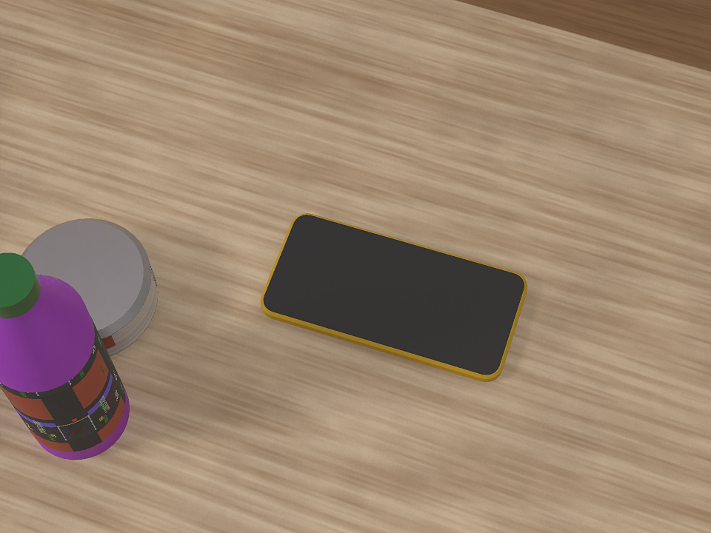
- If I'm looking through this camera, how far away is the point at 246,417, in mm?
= 855
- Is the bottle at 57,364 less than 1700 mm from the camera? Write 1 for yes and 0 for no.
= 1
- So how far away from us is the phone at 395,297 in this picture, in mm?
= 879
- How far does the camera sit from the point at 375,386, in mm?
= 862
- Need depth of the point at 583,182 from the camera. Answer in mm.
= 921
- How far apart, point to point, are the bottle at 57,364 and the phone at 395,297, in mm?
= 233
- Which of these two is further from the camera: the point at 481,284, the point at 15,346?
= point at 481,284
